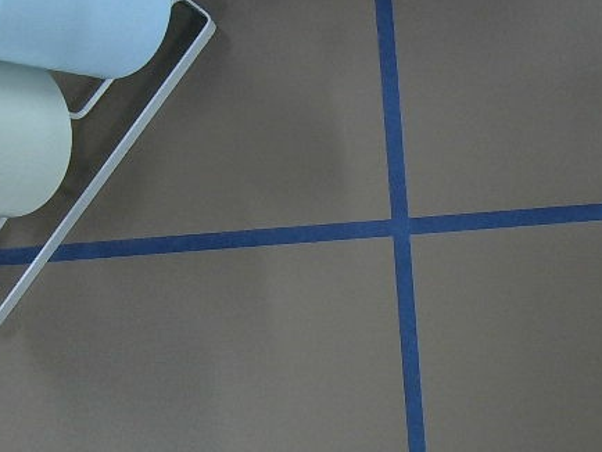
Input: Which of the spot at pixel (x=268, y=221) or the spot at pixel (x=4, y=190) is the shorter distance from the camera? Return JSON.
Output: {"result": "spot at pixel (x=4, y=190)"}
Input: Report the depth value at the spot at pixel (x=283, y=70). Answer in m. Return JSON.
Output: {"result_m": 0.383}
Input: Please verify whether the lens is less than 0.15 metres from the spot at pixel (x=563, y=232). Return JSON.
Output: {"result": false}
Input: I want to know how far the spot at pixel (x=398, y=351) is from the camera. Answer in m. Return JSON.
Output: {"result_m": 0.375}
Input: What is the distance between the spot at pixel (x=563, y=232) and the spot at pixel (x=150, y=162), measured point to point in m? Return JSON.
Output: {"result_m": 0.246}
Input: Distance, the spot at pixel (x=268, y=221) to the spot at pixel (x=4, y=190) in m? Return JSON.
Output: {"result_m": 0.146}
